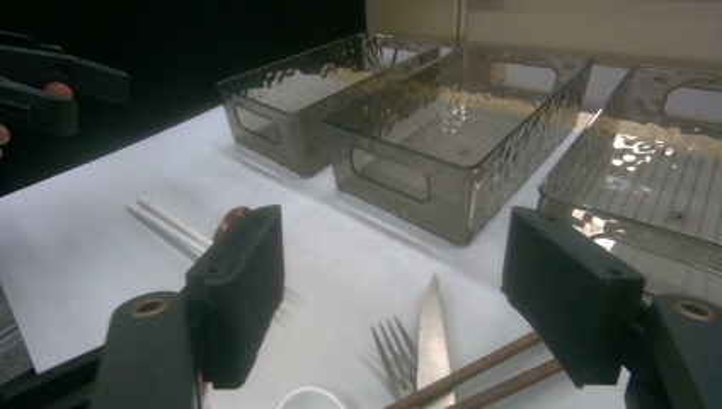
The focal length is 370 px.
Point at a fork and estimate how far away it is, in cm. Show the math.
Position in the image: (397, 346)
Edges: (384, 362), (416, 350)
Size in pixels = sqrt((416 - 384)^2 + (362 - 350)^2) = 34 px
True size ≈ 2.1 cm
Depth = focal length * true size / size in pixels = 370 * 2.1 / 34 = 22.9 cm
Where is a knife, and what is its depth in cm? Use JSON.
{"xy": [435, 367], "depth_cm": 21.2}
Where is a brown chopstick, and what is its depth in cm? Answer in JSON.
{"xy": [429, 392], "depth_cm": 19.6}
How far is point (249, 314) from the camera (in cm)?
7.3
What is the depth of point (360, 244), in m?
0.314
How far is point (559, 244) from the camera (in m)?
0.077
